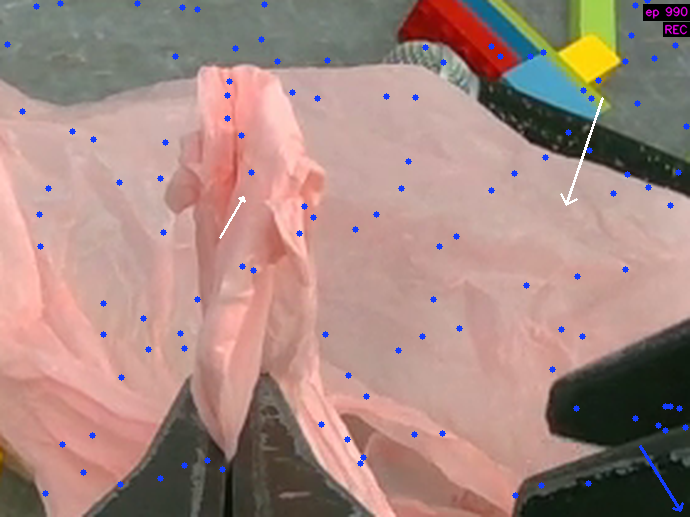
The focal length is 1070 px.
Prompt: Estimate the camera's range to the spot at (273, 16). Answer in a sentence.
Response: It's roughly 0.58m from the lens.

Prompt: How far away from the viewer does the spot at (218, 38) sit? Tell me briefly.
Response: Roughly 0.56m from the viewpoint.

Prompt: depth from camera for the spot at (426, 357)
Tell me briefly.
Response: About 0.35m from the camera.

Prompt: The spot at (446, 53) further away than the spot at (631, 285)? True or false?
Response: True

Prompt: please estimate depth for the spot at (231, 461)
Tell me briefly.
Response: 0.12m from the camera.

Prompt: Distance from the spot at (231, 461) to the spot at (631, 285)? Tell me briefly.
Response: Estimated: 0.28m.

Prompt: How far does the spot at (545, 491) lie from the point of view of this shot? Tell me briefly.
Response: About 0.21m.

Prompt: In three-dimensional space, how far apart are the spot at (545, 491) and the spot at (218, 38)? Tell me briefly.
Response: 0.39m

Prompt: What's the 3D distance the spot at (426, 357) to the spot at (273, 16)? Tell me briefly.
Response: Best guess: 0.29m.

